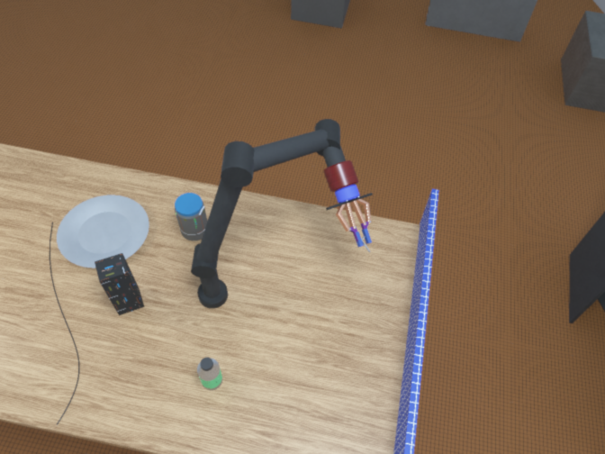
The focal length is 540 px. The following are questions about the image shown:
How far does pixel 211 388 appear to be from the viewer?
54.44 inches

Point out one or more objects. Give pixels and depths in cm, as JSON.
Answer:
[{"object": "bottle", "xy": [210, 374], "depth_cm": 132.1}, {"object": "box", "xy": [119, 284], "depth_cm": 139.1}, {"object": "plate", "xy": [102, 230], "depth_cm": 166.0}]

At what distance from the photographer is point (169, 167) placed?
113.71 inches

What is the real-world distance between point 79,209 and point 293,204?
651 mm

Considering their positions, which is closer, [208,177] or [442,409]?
[442,409]

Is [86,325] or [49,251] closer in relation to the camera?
[86,325]

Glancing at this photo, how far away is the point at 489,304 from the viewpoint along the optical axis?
247.0 centimetres

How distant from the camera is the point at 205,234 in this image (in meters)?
1.266

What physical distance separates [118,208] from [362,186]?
1461 millimetres

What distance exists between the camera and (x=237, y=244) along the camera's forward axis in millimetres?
1647

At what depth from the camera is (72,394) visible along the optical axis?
1380mm

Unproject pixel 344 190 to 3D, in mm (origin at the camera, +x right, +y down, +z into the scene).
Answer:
(100, -87, 1284)

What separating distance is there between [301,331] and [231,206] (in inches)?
19.20

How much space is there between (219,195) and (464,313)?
1655mm

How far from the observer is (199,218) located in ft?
5.148

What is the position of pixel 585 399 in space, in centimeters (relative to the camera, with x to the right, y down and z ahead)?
(119.7, 72.9, 222.6)

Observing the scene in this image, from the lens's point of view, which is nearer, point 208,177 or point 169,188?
point 169,188

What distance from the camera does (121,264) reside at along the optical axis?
1.377 m
